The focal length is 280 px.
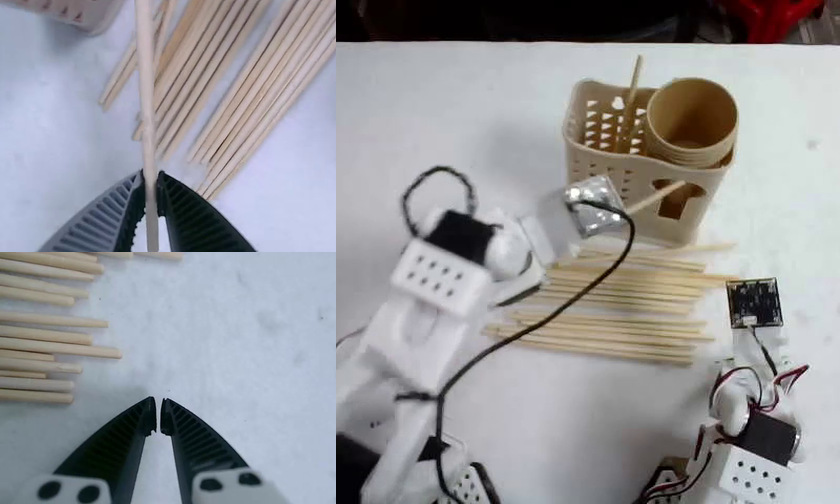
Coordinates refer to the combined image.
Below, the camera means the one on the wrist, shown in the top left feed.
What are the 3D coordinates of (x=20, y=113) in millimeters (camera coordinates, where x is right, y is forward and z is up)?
(-124, 235, 10)

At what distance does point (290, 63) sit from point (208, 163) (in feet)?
0.290

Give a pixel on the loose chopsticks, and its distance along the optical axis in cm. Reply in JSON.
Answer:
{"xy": [244, 75], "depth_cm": 19.5}

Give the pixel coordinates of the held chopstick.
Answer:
[145,75]

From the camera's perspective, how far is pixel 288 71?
18.6 cm

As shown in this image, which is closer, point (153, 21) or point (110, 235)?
point (110, 235)

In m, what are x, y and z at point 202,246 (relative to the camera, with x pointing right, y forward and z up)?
(0.011, 0.087, -0.037)

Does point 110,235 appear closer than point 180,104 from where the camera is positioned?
Yes

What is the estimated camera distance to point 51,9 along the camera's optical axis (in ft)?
0.487

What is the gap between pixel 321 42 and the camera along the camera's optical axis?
18.1 cm

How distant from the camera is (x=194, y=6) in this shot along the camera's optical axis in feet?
0.632

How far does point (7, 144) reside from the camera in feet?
0.800

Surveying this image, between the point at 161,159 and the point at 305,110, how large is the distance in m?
0.107

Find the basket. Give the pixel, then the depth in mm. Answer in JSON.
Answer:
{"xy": [58, 7], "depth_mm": 152}

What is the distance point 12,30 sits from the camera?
0.222 m

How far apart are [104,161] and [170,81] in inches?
3.34

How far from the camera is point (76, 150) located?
232 mm

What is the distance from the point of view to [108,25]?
0.674 feet

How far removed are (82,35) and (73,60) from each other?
0.020 meters
